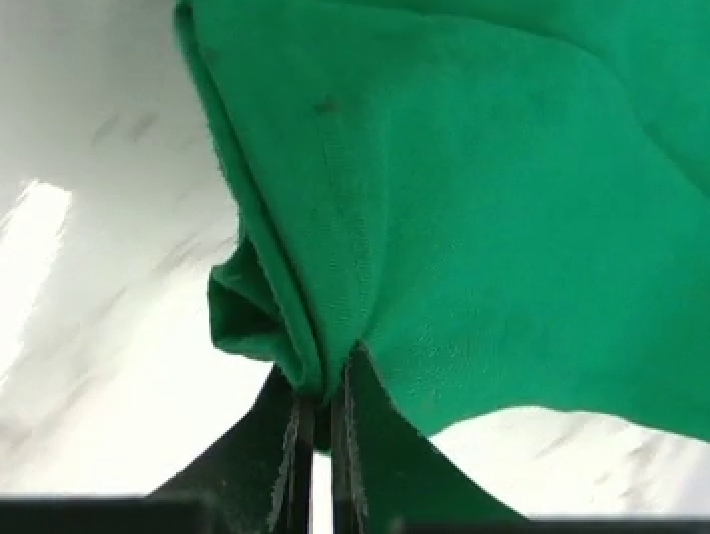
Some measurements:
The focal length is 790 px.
[request] quick q: the spot at (x=139, y=340) under 600 millimetres from the cam?
[reply] yes
[request] Report the depth value at the spot at (x=31, y=85). No need to be exact. Say it as you would aloud.
[reply] two hundred twenty-five millimetres
[request] For the spot at (x=77, y=19) and the spot at (x=624, y=328), which is farther from the camera?
[reply] the spot at (x=624, y=328)
[request] Give me the range from the camera to the spot at (x=169, y=460). No need to be exact. Say it as you would aloud.
[reply] two hundred ninety-seven millimetres
[request] Tell me the distance from the camera to the spot at (x=556, y=149). No need to be exact. Say it as you would aloud.
[reply] three hundred ten millimetres
[request] What distance is the spot at (x=203, y=261) from the camera at? No need to be exact. Say it as you would aloud.
[reply] two hundred seventy-eight millimetres
